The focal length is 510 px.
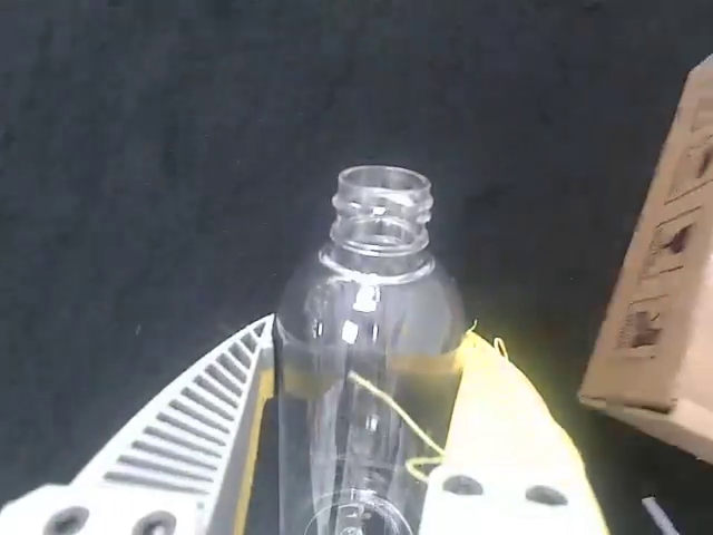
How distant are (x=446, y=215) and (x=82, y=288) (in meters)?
0.139

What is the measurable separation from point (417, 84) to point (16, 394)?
0.625 feet

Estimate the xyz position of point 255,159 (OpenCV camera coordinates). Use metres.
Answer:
(-0.034, -0.040, 0.199)

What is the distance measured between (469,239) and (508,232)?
0.016m

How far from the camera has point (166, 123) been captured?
0.656 feet

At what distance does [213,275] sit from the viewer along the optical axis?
189mm

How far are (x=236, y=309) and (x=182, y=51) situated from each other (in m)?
0.107

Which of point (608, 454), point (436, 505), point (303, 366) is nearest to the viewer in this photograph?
point (436, 505)

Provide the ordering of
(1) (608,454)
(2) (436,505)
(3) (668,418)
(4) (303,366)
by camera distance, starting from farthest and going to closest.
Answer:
(1) (608,454) > (3) (668,418) > (4) (303,366) > (2) (436,505)

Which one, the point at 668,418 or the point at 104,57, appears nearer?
the point at 668,418

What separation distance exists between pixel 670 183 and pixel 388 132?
0.108 m

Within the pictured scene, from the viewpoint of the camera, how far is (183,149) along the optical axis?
0.198 meters

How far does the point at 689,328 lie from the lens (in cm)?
14.7

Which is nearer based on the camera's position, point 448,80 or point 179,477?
point 179,477

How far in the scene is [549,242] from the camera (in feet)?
0.652

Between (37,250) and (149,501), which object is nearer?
(149,501)

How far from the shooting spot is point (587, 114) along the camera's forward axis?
210 millimetres

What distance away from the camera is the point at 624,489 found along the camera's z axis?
0.595 feet

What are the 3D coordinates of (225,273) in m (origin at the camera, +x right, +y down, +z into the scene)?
(-0.044, 0.005, 0.189)

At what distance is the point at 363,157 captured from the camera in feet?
0.659

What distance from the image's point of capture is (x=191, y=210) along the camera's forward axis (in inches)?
7.62

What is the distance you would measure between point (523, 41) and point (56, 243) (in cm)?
20.3

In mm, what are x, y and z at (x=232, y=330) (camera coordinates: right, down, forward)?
(-41, 25, 185)
